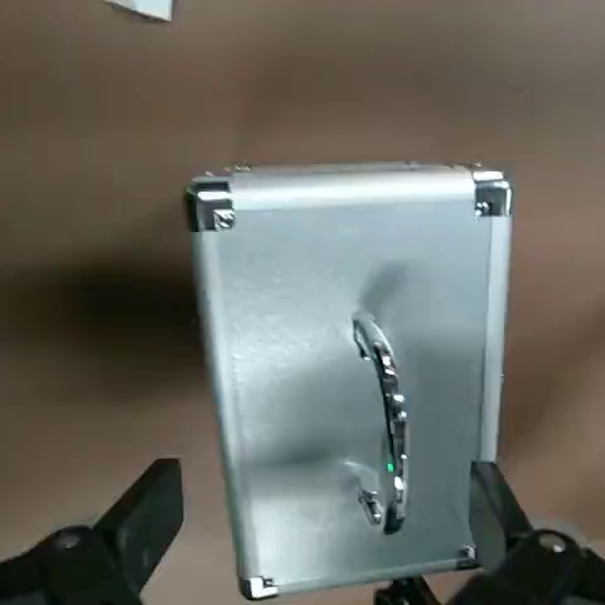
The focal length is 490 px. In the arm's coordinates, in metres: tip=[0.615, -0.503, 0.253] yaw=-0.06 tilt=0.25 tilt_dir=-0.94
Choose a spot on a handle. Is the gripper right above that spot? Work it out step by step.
Handle: pixel (373, 345)
Going straight down, the gripper lands at: (310, 353)
Error right in the image ≈ 0.028 m
Error up in the image ≈ 0.010 m
Image right, in the arm's axes = (cos(yaw), sin(yaw)) = (cos(-0.06), sin(-0.06)) = (0.998, -0.060)
Image up, in the arm's axes = (-sin(yaw), cos(yaw)) = (0.060, 0.998)
Move = error right · image right + error up · image up = 0.028 · (0.998, -0.060) + 0.010 · (0.060, 0.998) = (0.029, 0.008) m
Goal = tip + move = (0.615, -0.503) + (0.029, 0.008) = (0.644, -0.495) m
Distance to move = √(0.029² + 0.008²) = 0.030 m
Lined up (within 0.02 m)? 0.030 ≥ 0.02, so no
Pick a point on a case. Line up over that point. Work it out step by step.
Case: pixel (351, 282)
Going straight down, the gripper lands at: (310, 353)
Error right in the image ≈ 0.021 m
Error up in the image ≈ 0.035 m
Image right, in the arm's axes = (cos(yaw), sin(yaw)) = (cos(-0.06), sin(-0.06)) = (0.998, -0.060)
Image up, in the arm's axes = (-sin(yaw), cos(yaw)) = (0.060, 0.998)
Move = error right · image right + error up · image up = 0.021 · (0.998, -0.060) + 0.035 · (0.060, 0.998) = (0.023, 0.034) m
Goal = tip + move = (0.615, -0.503) + (0.023, 0.034) = (0.638, -0.469) m
Distance to move = √(0.023² + 0.034²) = 0.041 m
Lined up to begin with (within 0.02 m)? 0.041 ≥ 0.02, so no
